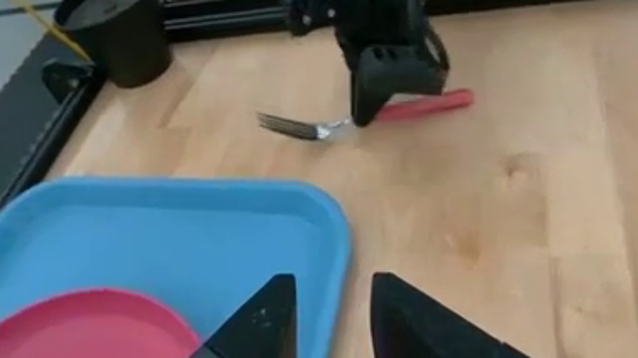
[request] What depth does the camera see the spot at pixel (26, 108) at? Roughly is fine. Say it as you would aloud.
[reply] two hundred thirty-six centimetres
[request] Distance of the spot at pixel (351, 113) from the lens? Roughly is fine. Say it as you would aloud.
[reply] forty-eight centimetres
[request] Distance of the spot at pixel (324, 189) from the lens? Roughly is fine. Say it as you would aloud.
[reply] forty-seven centimetres
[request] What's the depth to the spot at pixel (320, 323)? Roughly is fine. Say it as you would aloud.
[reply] thirty-six centimetres
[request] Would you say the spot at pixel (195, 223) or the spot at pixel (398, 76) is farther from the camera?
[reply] the spot at pixel (195, 223)
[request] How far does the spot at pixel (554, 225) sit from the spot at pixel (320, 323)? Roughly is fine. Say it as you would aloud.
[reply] eighteen centimetres
